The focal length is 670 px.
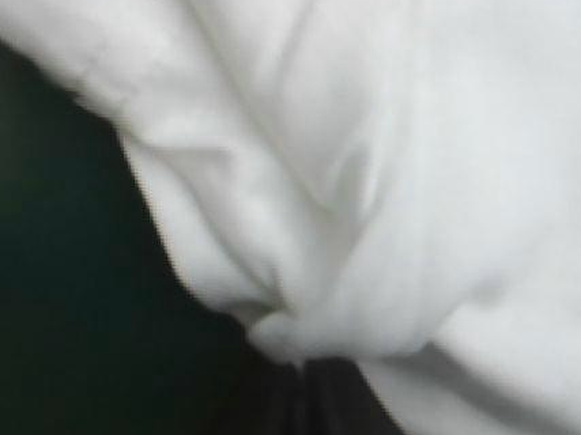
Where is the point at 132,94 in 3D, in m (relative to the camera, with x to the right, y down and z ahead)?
(-0.021, -0.016, 0.090)

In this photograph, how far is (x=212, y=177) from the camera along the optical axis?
95 mm

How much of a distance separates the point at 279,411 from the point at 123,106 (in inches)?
1.81

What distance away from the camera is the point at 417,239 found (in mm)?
95

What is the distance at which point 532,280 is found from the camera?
0.11m

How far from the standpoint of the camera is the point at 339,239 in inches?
3.74

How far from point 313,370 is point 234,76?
0.05 m

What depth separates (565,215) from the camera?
107 millimetres

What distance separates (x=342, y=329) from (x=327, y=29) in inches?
1.66

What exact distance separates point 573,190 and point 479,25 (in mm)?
31

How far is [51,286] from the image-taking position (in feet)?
0.36

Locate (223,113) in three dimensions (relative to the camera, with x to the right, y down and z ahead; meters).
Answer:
(-0.009, -0.014, 0.092)

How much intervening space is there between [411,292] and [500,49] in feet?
0.12

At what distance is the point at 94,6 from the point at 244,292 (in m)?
0.04

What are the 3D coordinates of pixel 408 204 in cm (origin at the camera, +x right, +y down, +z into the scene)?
(1.7, -0.2, 9.4)

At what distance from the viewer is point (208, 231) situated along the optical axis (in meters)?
0.10

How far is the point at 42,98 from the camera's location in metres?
0.10

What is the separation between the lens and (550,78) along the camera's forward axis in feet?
0.33
